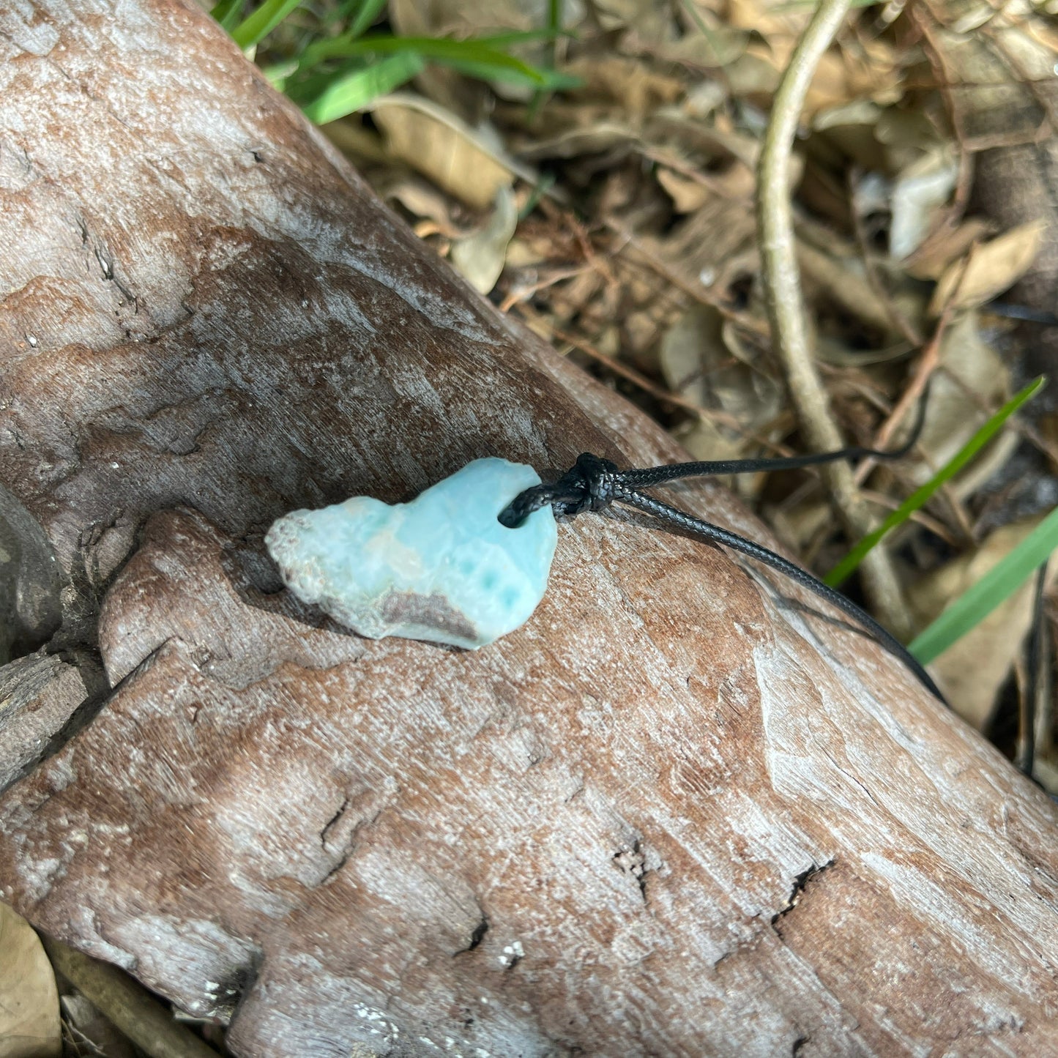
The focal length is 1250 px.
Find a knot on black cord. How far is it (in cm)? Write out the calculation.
Location: (567, 491)
Opposite edges: (499, 518), (619, 471)
Size in the image = √((619 - 499)² + (518 - 471)²) = 129 px
Real size ≈ 1.6 cm
Depth = focal length · real size / size in the image = 1250 · 1.6 / 129 = 15.5 cm
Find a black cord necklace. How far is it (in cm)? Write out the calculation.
Location: (627, 490)
Opposite edges: (525, 490), (941, 693)
Size in the image = √((941 - 525)² + (693 - 490)²) = 463 px
Real size ≈ 6.0 cm
Depth = focal length · real size / size in the image = 1250 · 6.0 / 463 = 16.2 cm
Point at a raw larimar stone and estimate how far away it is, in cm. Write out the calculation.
Location: (423, 559)
Opposite edges: (280, 567), (553, 550)
Size in the image = √((553 - 280)² + (567 - 550)²) = 274 px
Real size ≈ 3.2 cm
Depth = focal length · real size / size in the image = 1250 · 3.2 / 274 = 14.6 cm
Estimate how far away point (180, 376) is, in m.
0.163
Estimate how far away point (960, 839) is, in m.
0.168
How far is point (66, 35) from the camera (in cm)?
16.9
